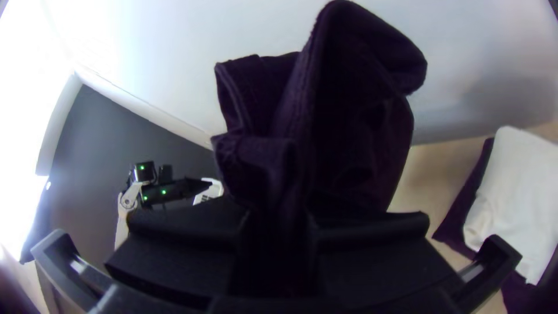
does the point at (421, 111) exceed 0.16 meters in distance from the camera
Yes.
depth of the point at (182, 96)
75.5 centimeters.
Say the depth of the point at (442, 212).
22.7 centimeters.
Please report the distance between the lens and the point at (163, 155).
152.4 centimeters.
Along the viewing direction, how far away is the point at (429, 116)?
39.8 centimeters.
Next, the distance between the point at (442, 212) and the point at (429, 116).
26.5 centimeters.
